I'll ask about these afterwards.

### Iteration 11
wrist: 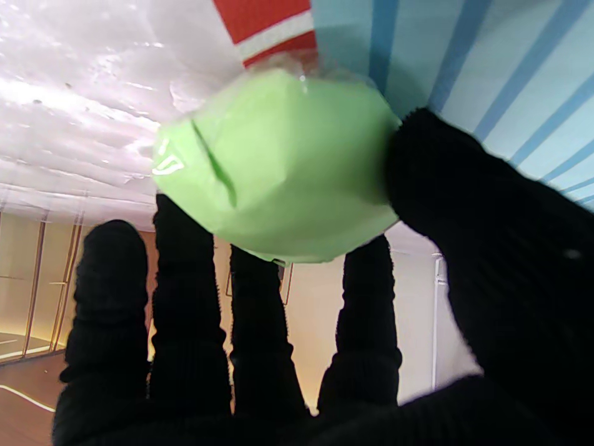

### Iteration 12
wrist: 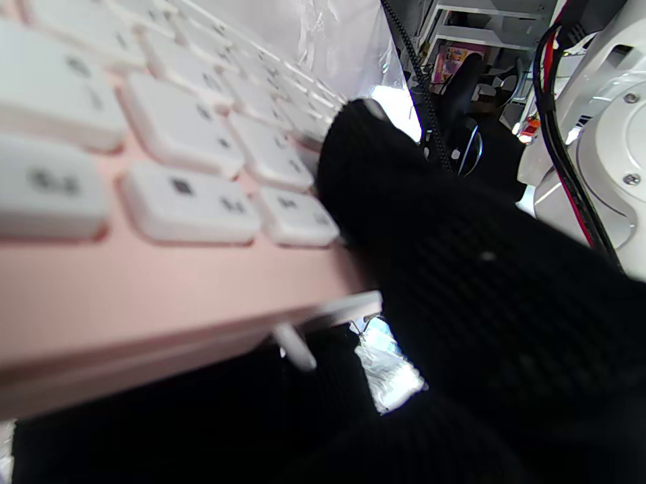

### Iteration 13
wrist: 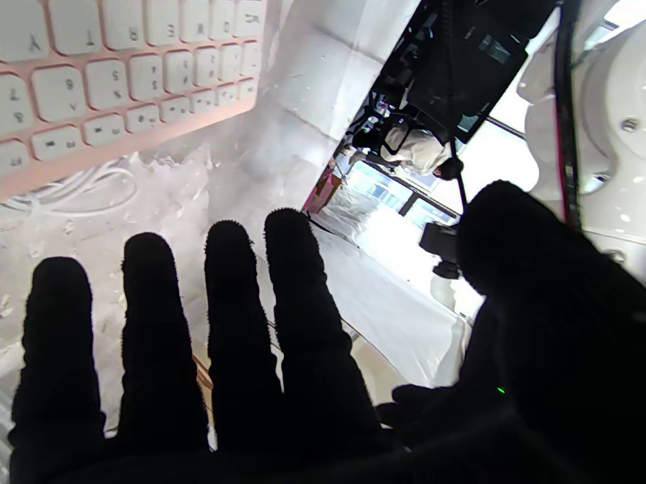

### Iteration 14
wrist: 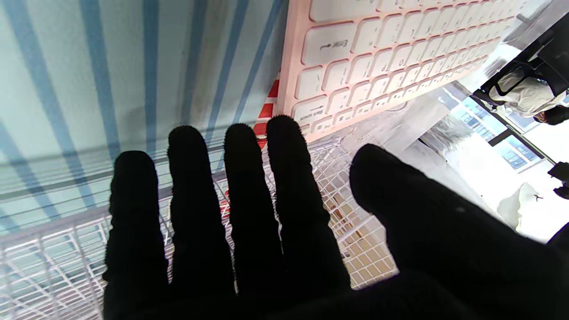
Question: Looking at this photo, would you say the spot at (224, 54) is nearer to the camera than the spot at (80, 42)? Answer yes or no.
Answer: no

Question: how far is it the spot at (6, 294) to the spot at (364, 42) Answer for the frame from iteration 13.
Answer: about 41.6 cm

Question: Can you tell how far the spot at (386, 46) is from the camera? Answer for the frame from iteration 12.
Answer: about 34.5 cm

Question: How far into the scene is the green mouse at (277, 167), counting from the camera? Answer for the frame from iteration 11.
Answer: about 7.8 cm

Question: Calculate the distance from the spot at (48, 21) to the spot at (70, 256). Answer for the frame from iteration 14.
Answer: about 16.1 cm

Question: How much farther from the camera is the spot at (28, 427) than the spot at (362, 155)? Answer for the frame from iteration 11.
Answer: about 45.1 cm

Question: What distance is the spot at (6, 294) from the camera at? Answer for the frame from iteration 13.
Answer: about 16.2 cm

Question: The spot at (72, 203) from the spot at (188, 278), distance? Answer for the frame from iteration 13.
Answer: about 18.3 cm

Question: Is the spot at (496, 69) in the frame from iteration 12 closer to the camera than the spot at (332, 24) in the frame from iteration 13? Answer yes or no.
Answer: no

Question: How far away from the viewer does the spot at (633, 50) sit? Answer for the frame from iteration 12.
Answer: about 20.2 cm

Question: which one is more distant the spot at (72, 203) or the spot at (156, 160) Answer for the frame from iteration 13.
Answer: the spot at (156, 160)

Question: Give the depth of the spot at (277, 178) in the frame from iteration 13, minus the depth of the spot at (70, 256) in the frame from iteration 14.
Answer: 24.6 cm

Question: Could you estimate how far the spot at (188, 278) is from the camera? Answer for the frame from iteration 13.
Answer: about 34.8 cm

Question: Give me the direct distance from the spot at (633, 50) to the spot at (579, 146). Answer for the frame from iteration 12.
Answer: about 4.8 cm

